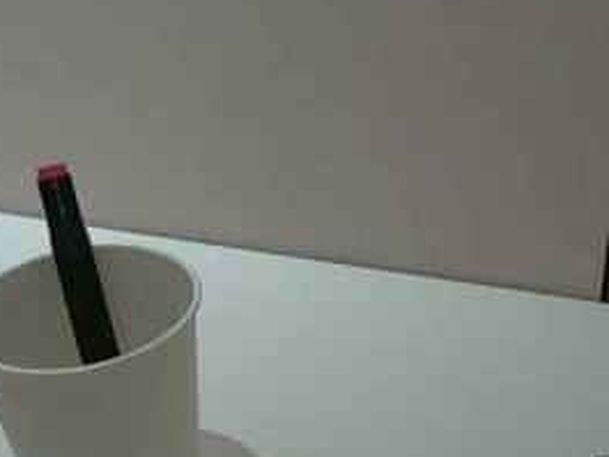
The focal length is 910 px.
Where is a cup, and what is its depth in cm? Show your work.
Location: (104, 432)
Edge pixels: (12, 450), (193, 361)
Span in the image = sqrt((193 - 12)**2 + (450 - 361)**2) = 202 px
True span ~ 7.3 cm
Depth = focal length * true span / span in the image = 910 * 7.3 / 202 = 32.9 cm
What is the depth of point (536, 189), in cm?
51.1
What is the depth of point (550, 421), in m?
0.44
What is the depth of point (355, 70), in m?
0.51
